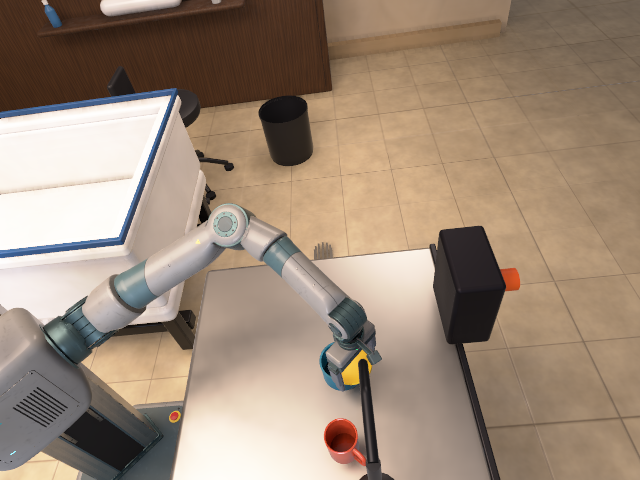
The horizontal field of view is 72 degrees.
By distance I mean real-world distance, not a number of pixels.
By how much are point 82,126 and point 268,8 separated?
5.735 ft

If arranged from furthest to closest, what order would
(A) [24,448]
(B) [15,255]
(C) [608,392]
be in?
(C) [608,392]
(B) [15,255]
(A) [24,448]

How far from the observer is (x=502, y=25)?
161.00 inches

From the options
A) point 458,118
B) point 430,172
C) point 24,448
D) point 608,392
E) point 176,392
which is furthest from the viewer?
point 458,118

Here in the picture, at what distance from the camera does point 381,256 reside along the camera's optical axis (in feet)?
4.87

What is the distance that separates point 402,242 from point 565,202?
102.0 cm

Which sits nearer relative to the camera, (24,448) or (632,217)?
(24,448)

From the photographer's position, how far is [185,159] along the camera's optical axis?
90.79 inches

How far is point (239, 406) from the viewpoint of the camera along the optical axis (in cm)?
119.8

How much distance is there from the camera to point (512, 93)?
3452 millimetres

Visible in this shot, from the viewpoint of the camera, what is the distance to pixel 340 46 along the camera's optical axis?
4.11 m

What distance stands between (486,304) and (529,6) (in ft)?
14.87

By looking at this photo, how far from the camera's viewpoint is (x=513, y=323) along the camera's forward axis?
2.15 m

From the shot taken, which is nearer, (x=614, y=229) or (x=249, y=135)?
(x=614, y=229)

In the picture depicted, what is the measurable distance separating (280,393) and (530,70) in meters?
3.57

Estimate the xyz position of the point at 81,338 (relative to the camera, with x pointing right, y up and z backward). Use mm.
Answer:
(-557, -230, -1019)

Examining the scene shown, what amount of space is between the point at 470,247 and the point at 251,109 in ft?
10.04

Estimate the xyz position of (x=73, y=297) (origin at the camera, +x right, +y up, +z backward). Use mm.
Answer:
(-1028, -240, -1821)

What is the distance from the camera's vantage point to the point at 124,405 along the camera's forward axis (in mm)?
1522

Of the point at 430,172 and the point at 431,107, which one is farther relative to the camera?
the point at 431,107

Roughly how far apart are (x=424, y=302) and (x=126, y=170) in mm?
1931

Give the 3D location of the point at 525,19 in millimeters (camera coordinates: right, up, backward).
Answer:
(2002, 2148, -4254)

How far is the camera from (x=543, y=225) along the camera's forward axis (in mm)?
2532
